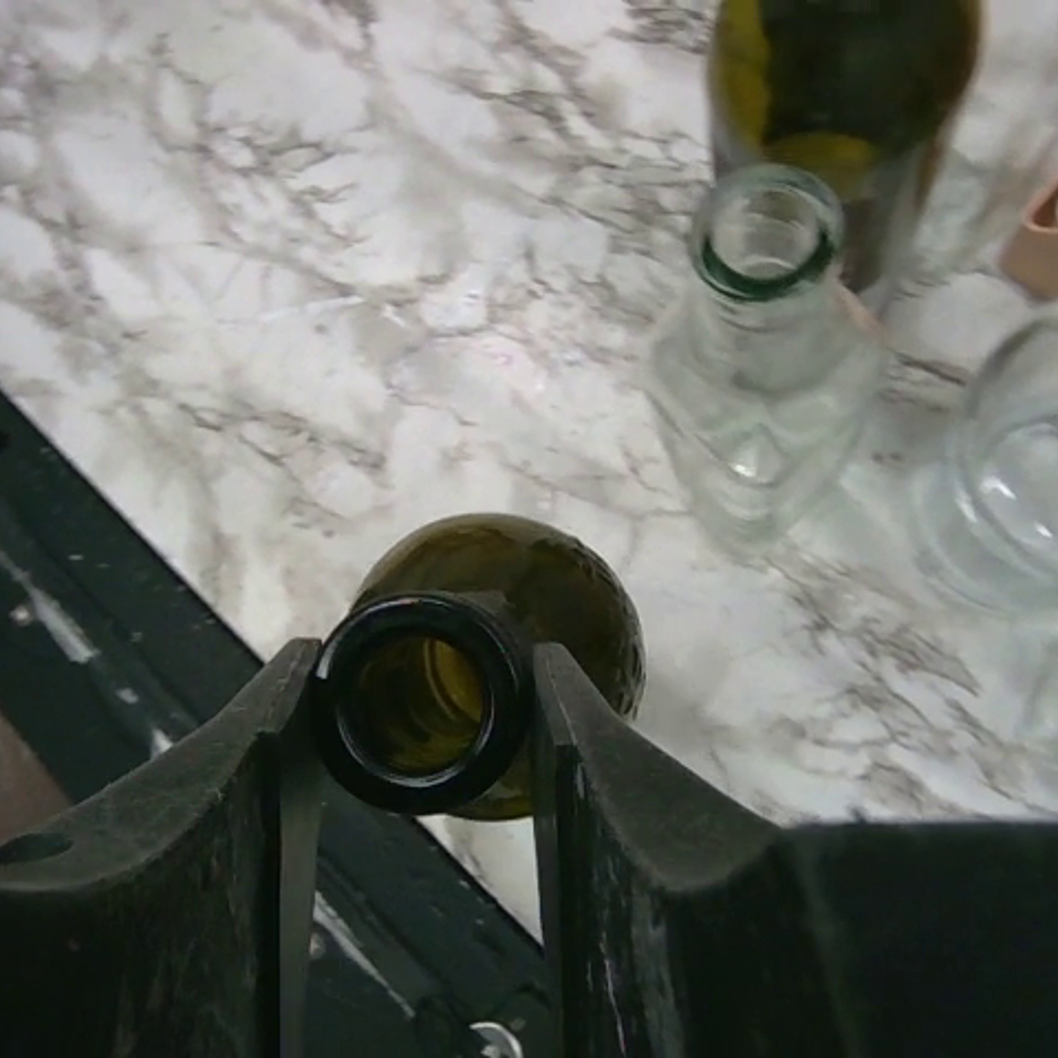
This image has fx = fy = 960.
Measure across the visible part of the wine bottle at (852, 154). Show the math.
Real span: about 6.2 cm
Edge pixels: (713, 154), (937, 154)
Span in the image = 937 - 713 = 224 px
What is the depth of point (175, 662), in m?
0.499
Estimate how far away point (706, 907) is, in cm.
4.5
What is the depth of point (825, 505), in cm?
42.1
